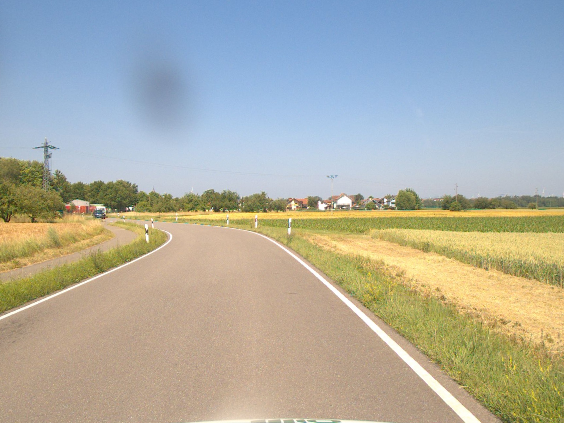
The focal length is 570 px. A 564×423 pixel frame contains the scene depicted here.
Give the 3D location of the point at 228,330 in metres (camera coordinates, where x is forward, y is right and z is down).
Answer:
(7.22, -0.67, 1.44)

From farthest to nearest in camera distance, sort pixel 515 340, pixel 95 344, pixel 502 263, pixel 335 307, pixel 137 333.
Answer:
pixel 502 263
pixel 335 307
pixel 515 340
pixel 137 333
pixel 95 344

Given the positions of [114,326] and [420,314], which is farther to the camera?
[114,326]

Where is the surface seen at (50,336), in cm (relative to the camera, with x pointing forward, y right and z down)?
(724, -298, 153)

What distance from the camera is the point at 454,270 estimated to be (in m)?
19.9

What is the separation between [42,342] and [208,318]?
2.23 metres

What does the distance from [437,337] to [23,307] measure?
278 inches

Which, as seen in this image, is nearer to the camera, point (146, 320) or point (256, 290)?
point (146, 320)

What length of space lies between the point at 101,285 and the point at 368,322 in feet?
23.8

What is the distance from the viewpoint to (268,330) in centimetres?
722

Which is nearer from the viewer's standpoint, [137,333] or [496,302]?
[137,333]

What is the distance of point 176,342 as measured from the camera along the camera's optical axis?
6594 mm

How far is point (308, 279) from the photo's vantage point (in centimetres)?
1239

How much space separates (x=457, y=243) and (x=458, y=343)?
21847 millimetres

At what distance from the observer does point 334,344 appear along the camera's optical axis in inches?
251

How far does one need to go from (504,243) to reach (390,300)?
19.4 m

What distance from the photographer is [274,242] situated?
25813mm

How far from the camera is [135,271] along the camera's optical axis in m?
15.6

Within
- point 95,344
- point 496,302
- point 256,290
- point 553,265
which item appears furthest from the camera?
point 553,265

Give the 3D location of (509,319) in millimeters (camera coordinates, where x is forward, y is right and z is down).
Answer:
(9869, 3889, 1763)

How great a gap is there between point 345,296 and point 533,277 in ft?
35.9

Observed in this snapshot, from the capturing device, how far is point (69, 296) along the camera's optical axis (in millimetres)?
11004

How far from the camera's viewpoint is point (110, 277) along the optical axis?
14073 mm
